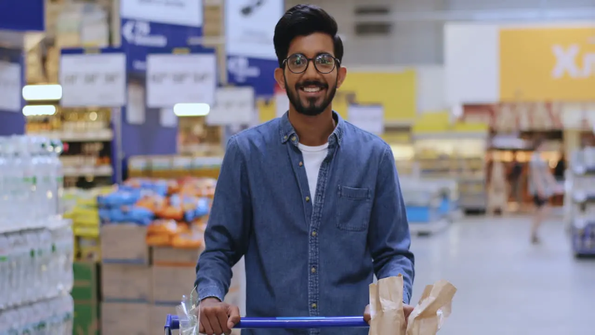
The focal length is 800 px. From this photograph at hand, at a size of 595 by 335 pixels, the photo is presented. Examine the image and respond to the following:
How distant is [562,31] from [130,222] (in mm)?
9170

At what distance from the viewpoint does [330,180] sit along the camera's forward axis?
218cm

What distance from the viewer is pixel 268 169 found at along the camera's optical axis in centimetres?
220

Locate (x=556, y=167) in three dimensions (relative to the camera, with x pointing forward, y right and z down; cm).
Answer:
(2397, 779, 1)

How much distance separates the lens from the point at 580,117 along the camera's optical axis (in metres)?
19.0

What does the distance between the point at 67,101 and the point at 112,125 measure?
2.22 metres

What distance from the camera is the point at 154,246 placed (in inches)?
222

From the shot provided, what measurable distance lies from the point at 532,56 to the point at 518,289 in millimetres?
4886

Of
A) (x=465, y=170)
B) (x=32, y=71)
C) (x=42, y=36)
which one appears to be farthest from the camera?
(x=465, y=170)

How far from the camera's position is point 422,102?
80.3 feet

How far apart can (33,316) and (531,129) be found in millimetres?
22355

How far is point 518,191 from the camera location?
24.0 meters

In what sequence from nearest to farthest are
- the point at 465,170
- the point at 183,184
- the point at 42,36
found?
the point at 42,36 < the point at 183,184 < the point at 465,170

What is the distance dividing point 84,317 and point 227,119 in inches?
244

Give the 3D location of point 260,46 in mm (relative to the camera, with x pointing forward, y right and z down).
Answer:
(9648, -453, -1467)

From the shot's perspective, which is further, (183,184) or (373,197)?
(183,184)

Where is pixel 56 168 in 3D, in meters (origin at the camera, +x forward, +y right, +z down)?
(4.89, -1.48, 0.00)

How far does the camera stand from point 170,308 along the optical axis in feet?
18.3

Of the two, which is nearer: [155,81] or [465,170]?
[155,81]

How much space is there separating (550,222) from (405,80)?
5050 mm

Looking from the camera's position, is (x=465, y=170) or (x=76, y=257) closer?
(x=76, y=257)

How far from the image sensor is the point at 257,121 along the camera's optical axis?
53.4 feet

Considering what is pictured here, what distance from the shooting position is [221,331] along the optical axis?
78.0 inches
